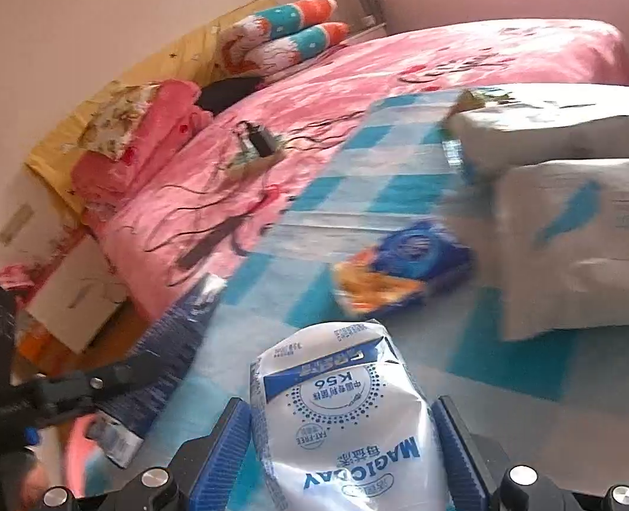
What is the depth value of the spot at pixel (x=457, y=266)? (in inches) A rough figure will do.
Approximately 7 in.
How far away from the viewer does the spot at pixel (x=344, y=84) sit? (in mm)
I'd say 1075 mm.
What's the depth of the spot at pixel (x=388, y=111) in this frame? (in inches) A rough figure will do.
It's roughly 18 in from the lens.
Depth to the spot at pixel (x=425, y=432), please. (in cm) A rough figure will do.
Maybe 9 cm.
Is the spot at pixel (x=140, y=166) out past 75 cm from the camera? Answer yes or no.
yes
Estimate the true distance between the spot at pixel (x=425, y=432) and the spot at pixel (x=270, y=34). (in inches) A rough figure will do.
Straight line: 84 in.
